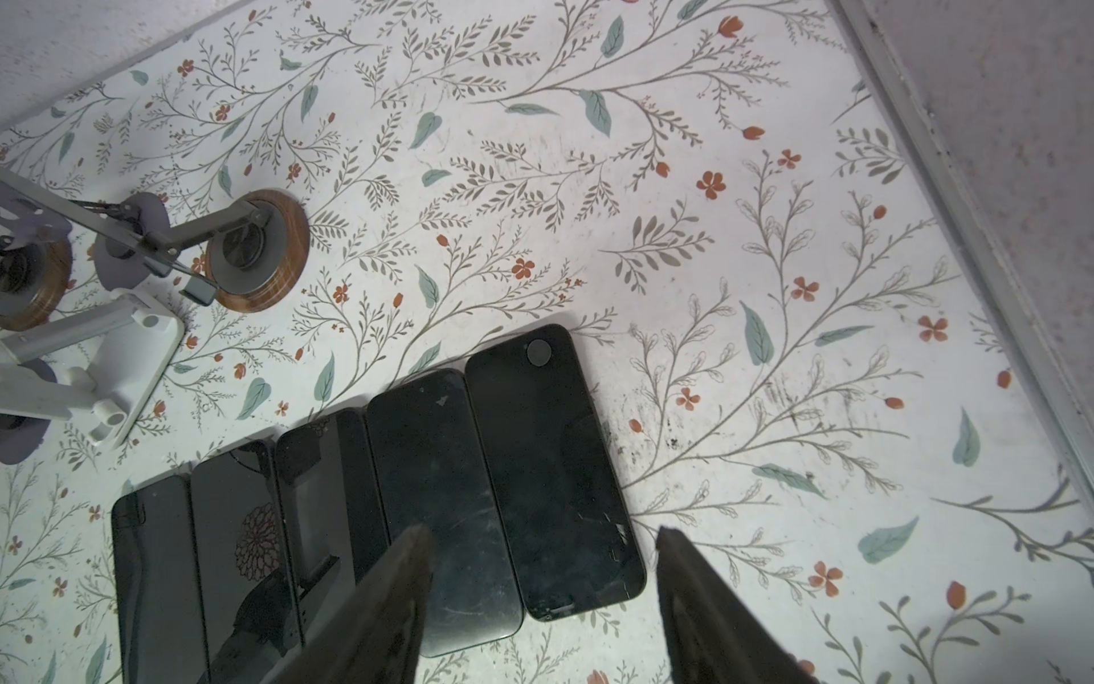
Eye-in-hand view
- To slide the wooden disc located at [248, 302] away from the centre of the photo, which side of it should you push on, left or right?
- right
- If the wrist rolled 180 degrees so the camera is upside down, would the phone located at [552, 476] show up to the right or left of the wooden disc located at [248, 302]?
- left
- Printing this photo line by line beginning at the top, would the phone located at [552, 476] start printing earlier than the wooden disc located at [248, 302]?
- no
